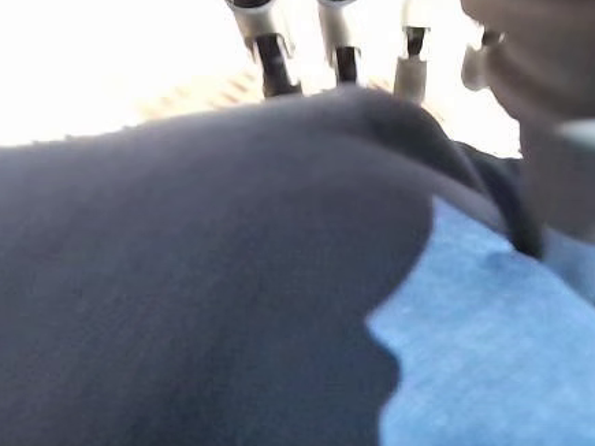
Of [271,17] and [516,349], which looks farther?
[271,17]

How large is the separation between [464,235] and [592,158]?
22 millimetres

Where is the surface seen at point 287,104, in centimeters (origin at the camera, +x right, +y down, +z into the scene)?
(-0.2, -2.3, 8.4)

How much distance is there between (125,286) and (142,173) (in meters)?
0.020

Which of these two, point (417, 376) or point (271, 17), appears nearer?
point (417, 376)

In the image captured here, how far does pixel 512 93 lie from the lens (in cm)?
5.9

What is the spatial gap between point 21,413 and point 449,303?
56 millimetres

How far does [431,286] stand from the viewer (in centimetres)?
6.2

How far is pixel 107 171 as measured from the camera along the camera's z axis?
78mm

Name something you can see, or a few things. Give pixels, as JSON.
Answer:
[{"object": "cloth", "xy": [181, 309]}]

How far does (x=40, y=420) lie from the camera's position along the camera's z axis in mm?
58

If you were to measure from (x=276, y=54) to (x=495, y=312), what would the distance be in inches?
3.96

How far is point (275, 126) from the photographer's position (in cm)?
7.9

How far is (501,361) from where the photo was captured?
0.053 metres

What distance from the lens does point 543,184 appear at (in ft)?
0.194

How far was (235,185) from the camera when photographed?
71 millimetres

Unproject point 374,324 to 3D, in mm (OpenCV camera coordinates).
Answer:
(11, 15, 61)
